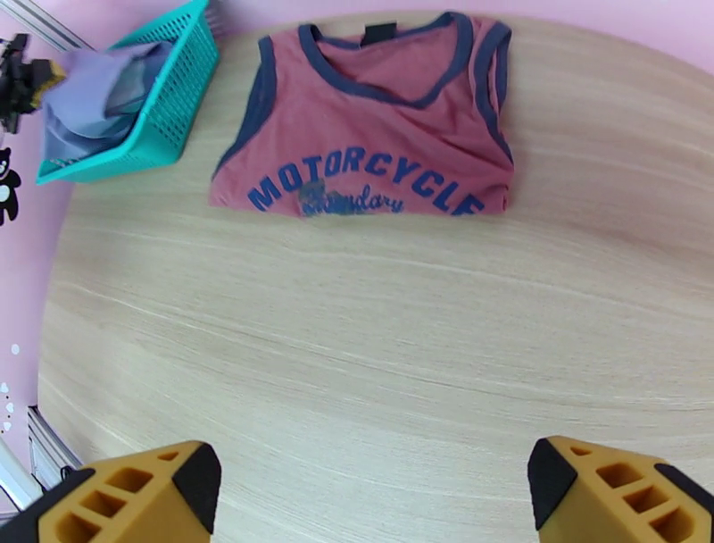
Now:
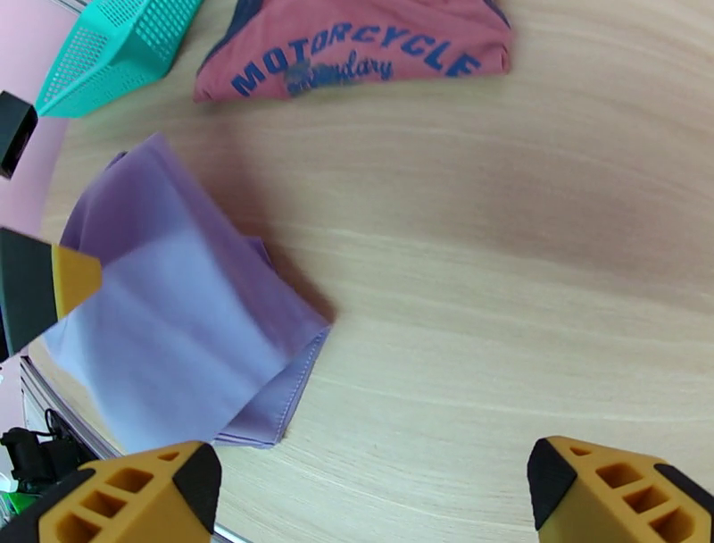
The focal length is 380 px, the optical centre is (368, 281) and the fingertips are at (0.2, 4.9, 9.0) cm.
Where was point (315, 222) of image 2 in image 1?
[328, 344]
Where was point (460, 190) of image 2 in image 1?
[459, 325]
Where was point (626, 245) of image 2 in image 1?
[597, 366]
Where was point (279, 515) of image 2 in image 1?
out of view
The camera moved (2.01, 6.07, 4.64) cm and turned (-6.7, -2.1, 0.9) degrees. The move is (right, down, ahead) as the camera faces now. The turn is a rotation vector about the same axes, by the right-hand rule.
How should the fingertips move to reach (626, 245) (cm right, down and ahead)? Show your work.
In image 1: (597, 366)
Lens distortion: too large to triangulate
Depth ≈ 20.7 cm
Right of the camera ≈ 17.5 cm
Down from the camera ≈ -2.4 cm
Offset = (right, down, depth) − fingertips = (17.5, -2.4, 20.7) − (0.2, 4.9, 9.0) = (17.3, -7.3, 11.7) cm
Would closing now pinch that exact spot? no
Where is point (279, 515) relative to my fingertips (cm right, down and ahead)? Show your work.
In image 1: out of view, so can't triangulate
Depth ≈ 26.6 cm
Right of the camera ≈ -7.5 cm
Down from the camera ≈ 20.0 cm
Offset = (right, down, depth) − fingertips = (-7.5, 20.0, 26.6) − (0.2, 4.9, 9.0) = (-7.7, 15.1, 17.6) cm
Would closing now pinch that exact spot? no
